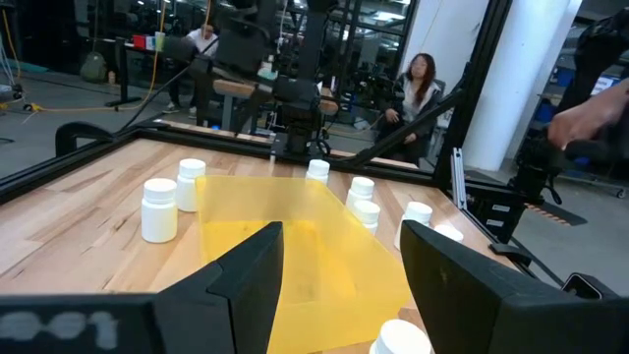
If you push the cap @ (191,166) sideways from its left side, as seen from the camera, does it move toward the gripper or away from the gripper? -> toward the gripper
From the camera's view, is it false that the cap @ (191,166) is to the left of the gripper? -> no
